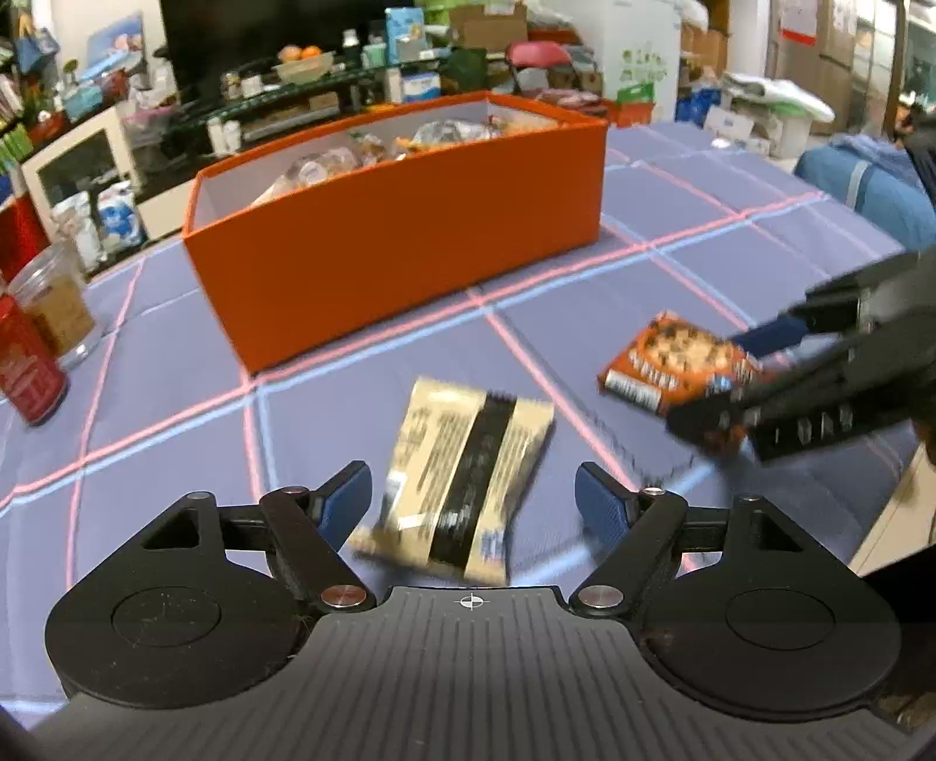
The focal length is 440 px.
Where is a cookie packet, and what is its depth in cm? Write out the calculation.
Position in the image: (466, 453)
Edge pixels: (392, 460), (520, 496)
Size in the image = √((520 - 392)² + (496 - 460)²) = 133 px
True size ≈ 5.6 cm
Distance = focal length · true size / size in the image = 440 · 5.6 / 133 = 18.5 cm
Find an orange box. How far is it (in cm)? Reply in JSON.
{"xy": [297, 270], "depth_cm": 22.7}
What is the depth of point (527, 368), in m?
0.245
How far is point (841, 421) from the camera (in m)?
0.108
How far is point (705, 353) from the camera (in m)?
0.205
